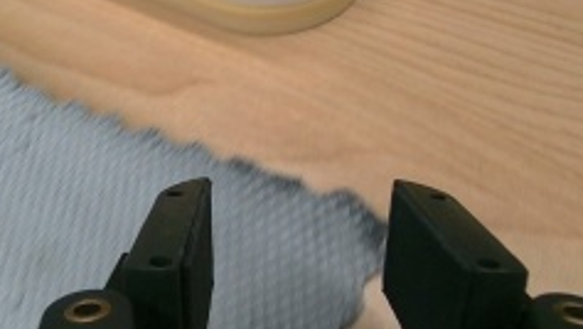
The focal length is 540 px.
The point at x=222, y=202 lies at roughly 13.6 centimetres from the camera.
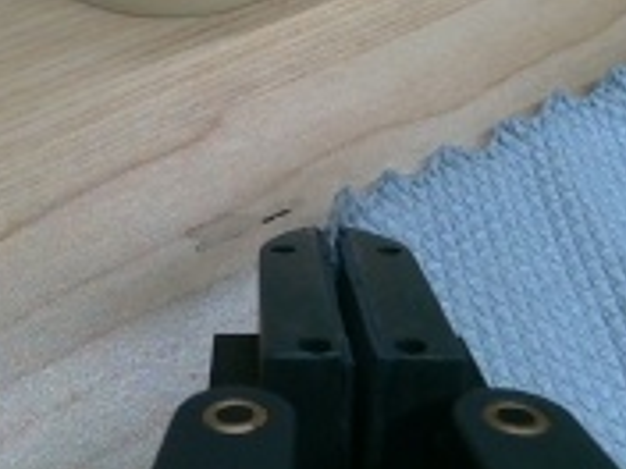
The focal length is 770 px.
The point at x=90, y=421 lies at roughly 10.0 centimetres from the camera.
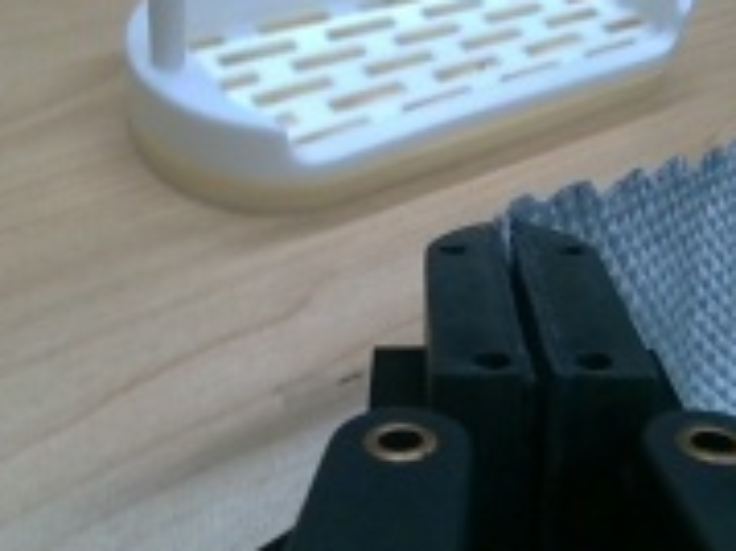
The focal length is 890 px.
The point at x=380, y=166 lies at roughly 20.6 centimetres from the camera.
